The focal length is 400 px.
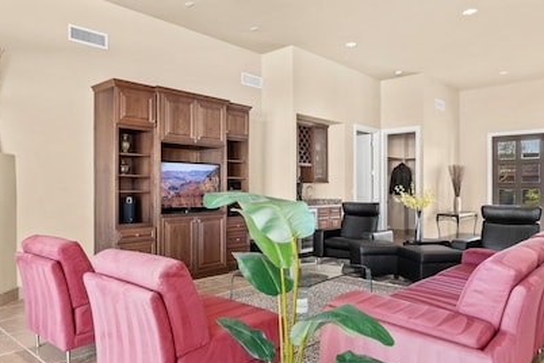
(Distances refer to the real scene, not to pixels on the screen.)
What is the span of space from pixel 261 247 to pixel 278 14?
4.71 meters

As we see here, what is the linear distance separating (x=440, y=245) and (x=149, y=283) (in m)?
4.45

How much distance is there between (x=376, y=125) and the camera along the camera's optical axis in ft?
28.8

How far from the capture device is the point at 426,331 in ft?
6.49

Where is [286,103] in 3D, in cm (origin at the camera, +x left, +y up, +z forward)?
(-22, 128, 666)

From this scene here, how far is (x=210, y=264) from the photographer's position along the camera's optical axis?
17.9ft

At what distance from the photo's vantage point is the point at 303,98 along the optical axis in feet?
22.4

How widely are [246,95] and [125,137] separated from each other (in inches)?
95.9

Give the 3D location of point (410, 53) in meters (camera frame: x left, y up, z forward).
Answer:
(-2.37, 2.20, 7.11)

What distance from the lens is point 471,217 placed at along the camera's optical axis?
9.42 m

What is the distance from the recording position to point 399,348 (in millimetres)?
1999

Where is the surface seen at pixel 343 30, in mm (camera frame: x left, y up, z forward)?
(-1032, 2230, 6037)

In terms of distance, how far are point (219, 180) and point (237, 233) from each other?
0.83 meters

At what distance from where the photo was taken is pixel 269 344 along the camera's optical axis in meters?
1.50

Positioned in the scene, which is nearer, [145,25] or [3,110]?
[3,110]

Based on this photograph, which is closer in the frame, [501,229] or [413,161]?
[501,229]

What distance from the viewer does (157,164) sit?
193 inches

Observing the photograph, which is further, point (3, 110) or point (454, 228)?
point (454, 228)

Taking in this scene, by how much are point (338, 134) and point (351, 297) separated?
5742mm

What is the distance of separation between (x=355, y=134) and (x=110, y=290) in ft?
21.9

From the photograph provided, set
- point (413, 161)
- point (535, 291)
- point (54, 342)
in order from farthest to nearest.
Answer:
point (413, 161) → point (54, 342) → point (535, 291)

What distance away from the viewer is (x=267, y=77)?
6967 mm

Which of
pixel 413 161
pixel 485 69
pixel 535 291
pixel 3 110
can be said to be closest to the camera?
pixel 535 291
